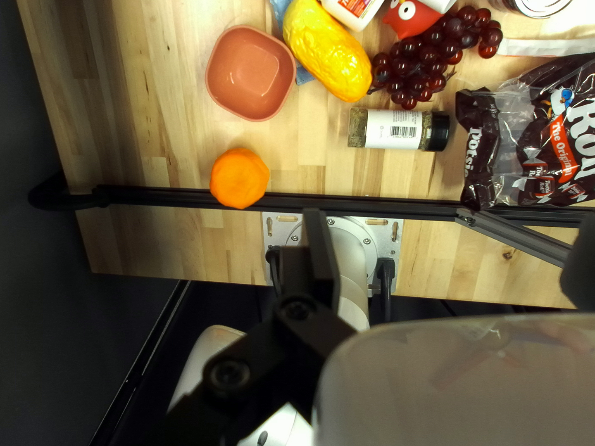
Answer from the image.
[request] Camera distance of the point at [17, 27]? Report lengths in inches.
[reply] 21.2 in from the camera.
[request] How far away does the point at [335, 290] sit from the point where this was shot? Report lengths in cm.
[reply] Roughly 11.0 cm from the viewpoint.
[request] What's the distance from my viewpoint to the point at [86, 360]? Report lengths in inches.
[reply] 28.2 in, roughly.
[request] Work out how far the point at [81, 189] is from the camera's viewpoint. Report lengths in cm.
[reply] 61.4 cm, roughly.
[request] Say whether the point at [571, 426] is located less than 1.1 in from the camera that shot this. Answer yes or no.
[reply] no
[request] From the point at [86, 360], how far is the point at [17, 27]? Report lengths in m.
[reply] About 0.513 m apart.
